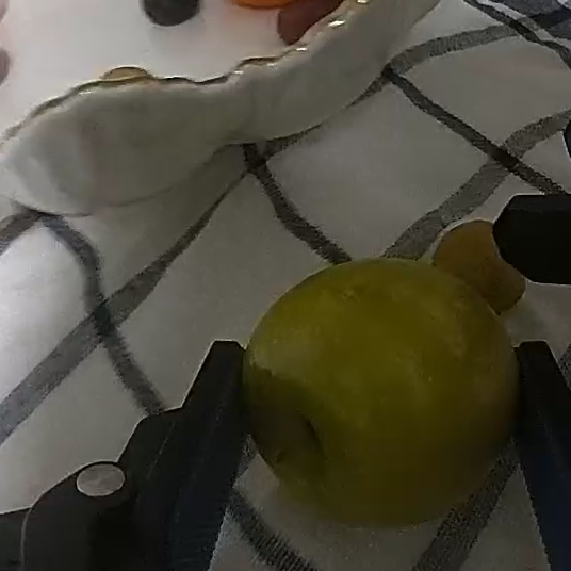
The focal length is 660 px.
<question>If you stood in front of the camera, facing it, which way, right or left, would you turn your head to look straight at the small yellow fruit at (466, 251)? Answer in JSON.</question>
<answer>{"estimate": "left"}</answer>
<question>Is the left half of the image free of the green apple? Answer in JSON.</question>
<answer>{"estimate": "yes"}</answer>
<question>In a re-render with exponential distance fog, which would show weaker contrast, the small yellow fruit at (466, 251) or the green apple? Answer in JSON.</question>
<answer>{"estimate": "the small yellow fruit"}</answer>
